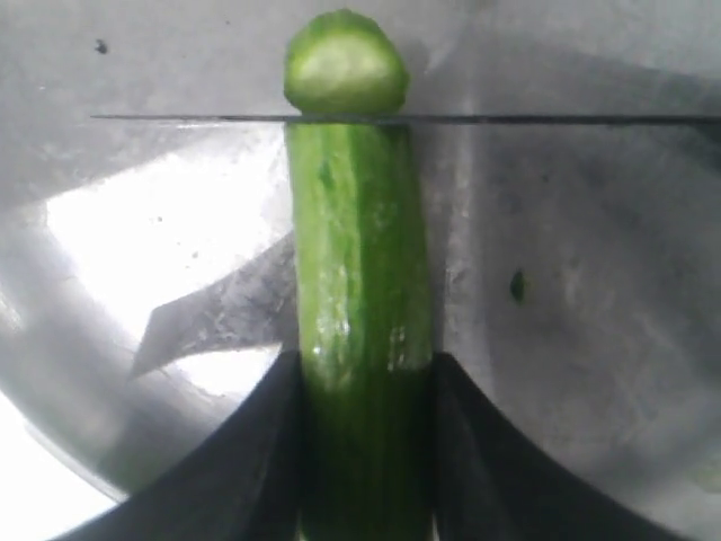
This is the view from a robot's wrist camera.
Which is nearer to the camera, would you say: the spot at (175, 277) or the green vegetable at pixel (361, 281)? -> The green vegetable at pixel (361, 281)
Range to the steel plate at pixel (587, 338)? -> Around 5.1 inches
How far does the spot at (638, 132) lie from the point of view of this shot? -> Around 4.9 inches
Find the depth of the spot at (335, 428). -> Around 3.7 inches
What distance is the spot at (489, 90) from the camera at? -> Around 4.9 inches
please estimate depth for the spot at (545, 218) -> Around 5.1 inches
